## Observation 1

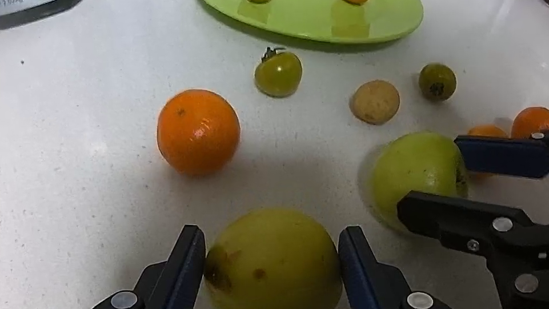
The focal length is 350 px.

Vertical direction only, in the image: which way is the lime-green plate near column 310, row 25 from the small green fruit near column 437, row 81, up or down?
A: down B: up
B
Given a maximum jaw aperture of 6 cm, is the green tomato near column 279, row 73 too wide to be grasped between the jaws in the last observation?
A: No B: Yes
A
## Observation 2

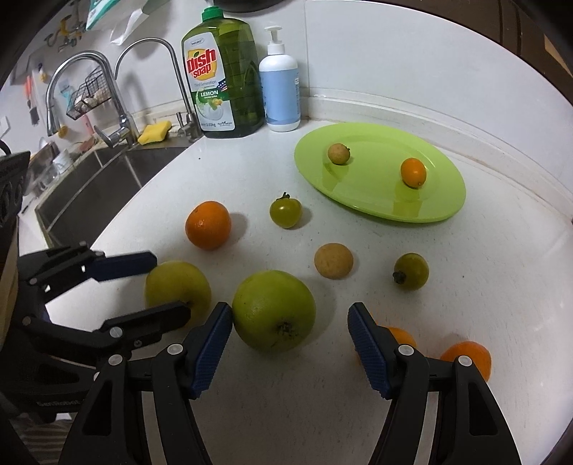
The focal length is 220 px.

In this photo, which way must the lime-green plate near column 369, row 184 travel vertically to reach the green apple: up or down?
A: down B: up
A
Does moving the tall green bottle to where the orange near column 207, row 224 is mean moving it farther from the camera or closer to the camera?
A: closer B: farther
A
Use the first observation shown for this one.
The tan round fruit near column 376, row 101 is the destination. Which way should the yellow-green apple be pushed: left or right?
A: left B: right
B
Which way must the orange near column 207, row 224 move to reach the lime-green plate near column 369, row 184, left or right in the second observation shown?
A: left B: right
B
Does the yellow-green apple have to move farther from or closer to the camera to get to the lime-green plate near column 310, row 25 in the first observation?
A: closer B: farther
B
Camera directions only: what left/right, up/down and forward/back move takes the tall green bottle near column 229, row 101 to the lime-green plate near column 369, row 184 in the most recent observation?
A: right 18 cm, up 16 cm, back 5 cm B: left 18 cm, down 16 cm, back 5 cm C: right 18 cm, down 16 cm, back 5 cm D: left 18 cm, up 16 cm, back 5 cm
C
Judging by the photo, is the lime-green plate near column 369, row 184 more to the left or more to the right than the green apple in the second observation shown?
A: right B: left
A
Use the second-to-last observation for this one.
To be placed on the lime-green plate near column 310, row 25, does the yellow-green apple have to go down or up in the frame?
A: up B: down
A
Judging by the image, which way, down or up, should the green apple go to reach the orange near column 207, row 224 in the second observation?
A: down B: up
B
